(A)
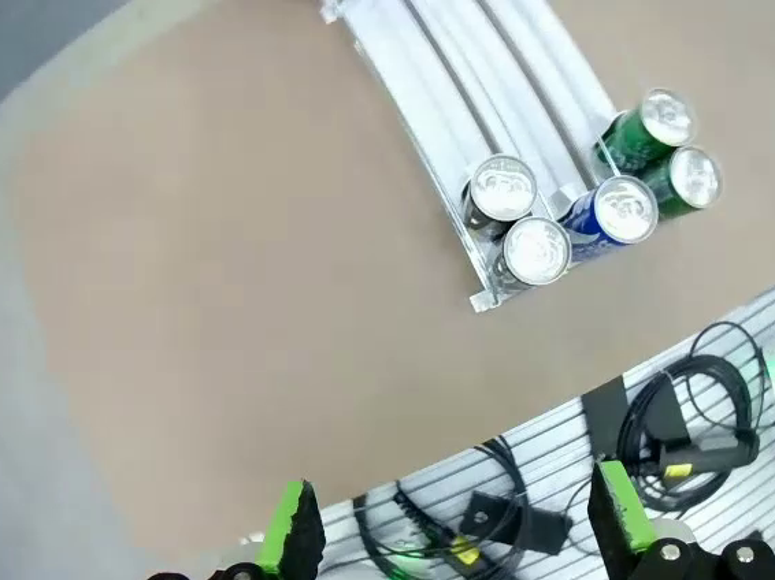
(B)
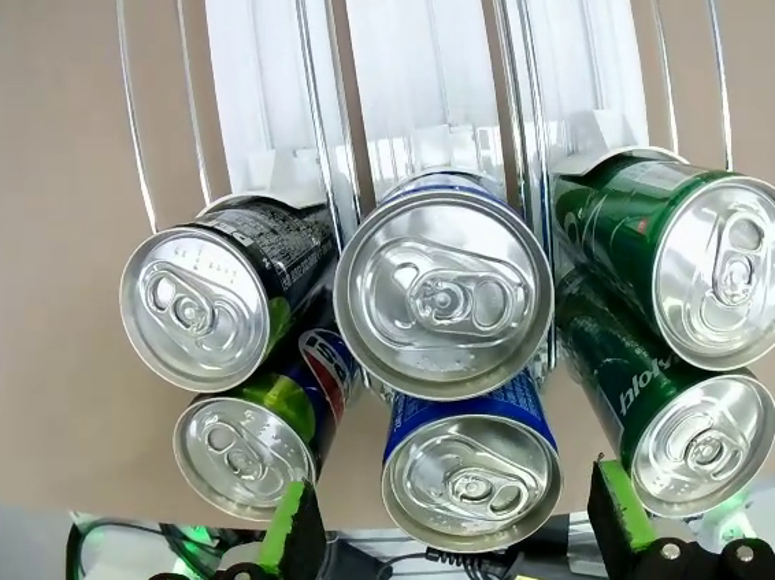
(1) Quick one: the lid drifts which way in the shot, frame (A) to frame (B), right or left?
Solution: left
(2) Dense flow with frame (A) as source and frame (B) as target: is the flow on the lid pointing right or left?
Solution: left
